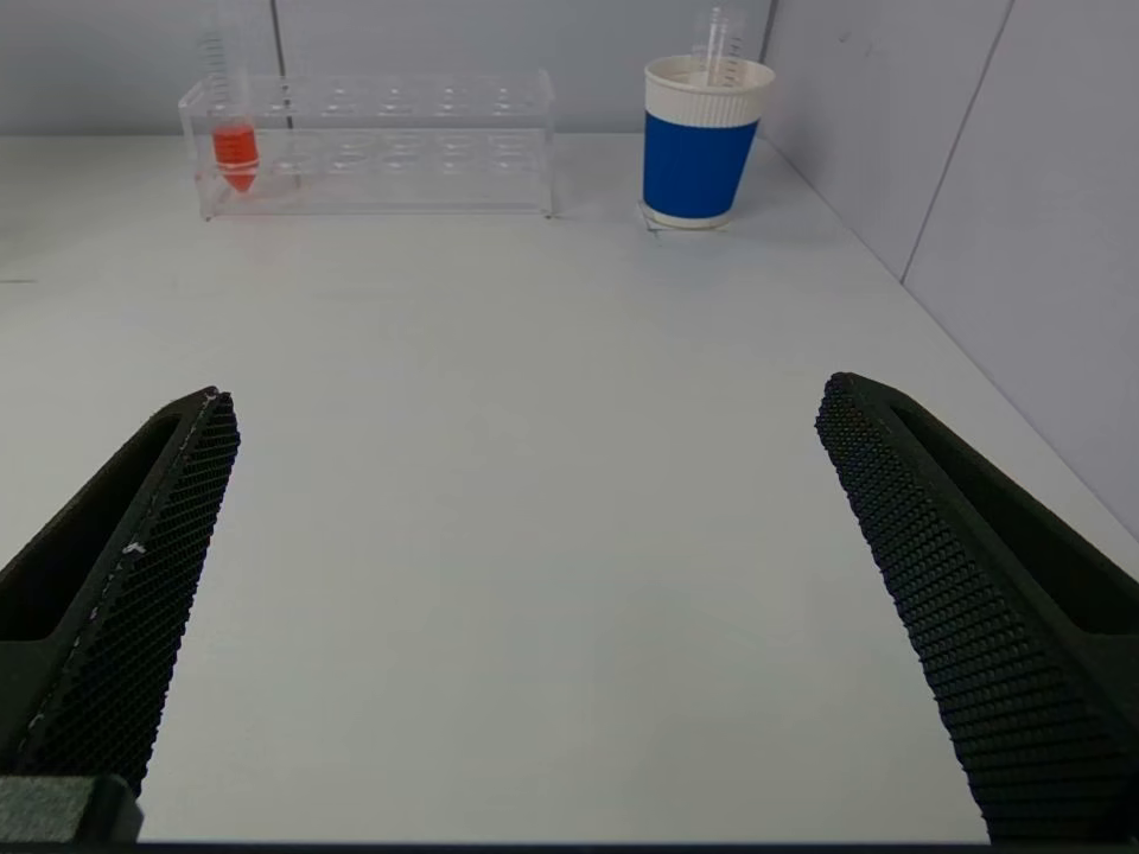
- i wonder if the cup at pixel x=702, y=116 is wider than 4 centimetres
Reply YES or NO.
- YES.
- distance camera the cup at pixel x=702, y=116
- It's 449 millimetres away.
